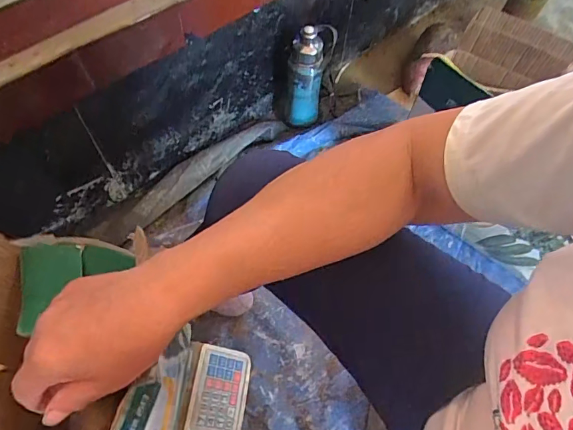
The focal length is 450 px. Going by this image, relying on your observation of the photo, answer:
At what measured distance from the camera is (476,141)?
29.5cm

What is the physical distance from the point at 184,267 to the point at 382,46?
1001mm

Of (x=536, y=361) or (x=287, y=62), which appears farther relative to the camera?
(x=287, y=62)

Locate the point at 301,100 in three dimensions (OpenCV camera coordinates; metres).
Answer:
(0.029, -0.232, 0.898)

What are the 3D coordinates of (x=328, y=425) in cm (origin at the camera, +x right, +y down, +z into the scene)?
(6.7, 33.7, 71.2)

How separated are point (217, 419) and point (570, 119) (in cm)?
61.5

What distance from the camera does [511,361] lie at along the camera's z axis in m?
0.284

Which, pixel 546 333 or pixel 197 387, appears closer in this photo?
pixel 546 333

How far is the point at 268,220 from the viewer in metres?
0.305

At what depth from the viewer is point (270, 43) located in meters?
0.805

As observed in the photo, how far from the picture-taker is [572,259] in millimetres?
261

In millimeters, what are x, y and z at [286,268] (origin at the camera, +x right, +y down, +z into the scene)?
(0, 38, 315)

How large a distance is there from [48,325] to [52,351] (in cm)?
1.8

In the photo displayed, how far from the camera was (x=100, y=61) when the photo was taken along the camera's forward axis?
1.923 feet

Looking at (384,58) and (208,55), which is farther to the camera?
(384,58)

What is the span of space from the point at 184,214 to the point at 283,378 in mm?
354

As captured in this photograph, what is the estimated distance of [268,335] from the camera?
0.771 metres

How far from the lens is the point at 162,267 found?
0.285m

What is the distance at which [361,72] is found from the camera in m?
1.152

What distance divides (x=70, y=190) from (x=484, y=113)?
2.183 ft

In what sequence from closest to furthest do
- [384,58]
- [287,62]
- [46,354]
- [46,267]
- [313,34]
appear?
1. [46,354]
2. [46,267]
3. [313,34]
4. [287,62]
5. [384,58]

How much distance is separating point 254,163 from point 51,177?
454 millimetres

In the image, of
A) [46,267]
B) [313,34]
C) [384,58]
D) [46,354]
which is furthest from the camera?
[384,58]
